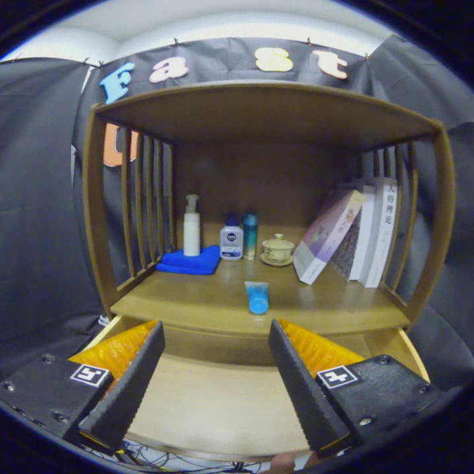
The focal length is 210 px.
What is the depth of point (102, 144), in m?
0.279
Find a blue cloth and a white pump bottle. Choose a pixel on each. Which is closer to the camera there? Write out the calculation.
Blue cloth: at (177, 264), depth ≈ 48.8 cm
White pump bottle: at (191, 216), depth ≈ 55.5 cm
Compare the depths: 48.8 < 55.5
Closer to the camera: blue cloth
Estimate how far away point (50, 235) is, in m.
0.832
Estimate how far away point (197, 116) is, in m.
0.340
